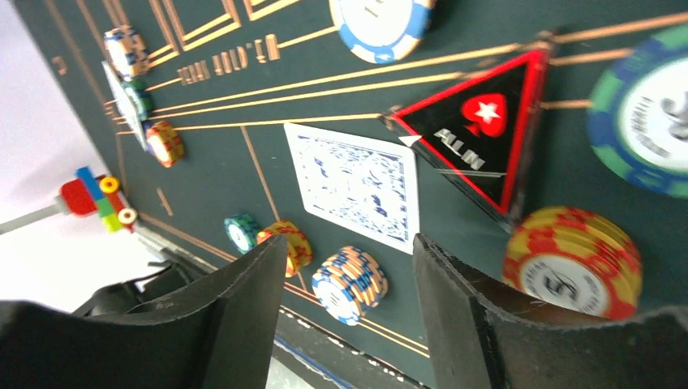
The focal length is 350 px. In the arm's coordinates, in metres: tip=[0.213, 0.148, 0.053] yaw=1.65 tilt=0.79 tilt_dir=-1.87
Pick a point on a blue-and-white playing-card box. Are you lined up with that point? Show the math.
Blue-and-white playing-card box: at (354, 169)
Spot straight below the gripper: (407, 217)
Offset right in the image ≈ -0.034 m
Offset up in the image ≈ 0.016 m
Image right, in the arm's axes = (cos(yaw), sin(yaw)) = (cos(1.65), sin(1.65)) = (-0.079, 0.997)
Image up, in the arm's axes = (-sin(yaw), cos(yaw)) = (-0.997, -0.079)
Move = offset right × image right + offset up × image up = -0.034 × (-0.079, 0.997) + 0.016 × (-0.997, -0.079) = (-0.013, -0.035) m
Goal = tip + move = (0.213, 0.148) + (-0.013, -0.035) = (0.200, 0.113) m
Distance to move = √((-0.013)² + (-0.035)²) = 0.037 m
Lined up (within 0.02 m)? 0.037 ≥ 0.02, so no
